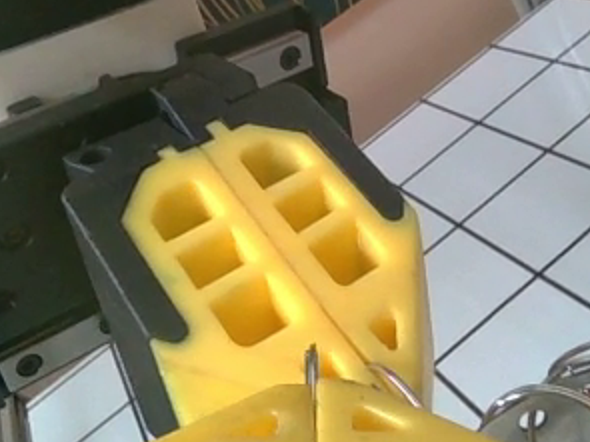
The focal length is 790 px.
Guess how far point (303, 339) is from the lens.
~122 millimetres.
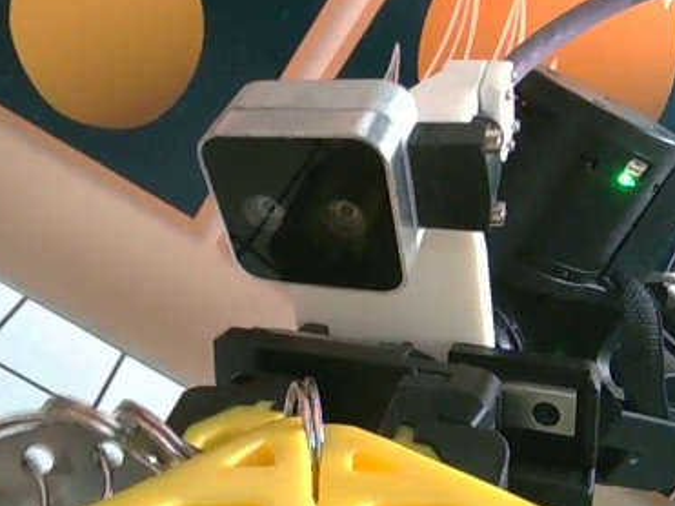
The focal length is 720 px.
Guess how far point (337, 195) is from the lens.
~152 millimetres.
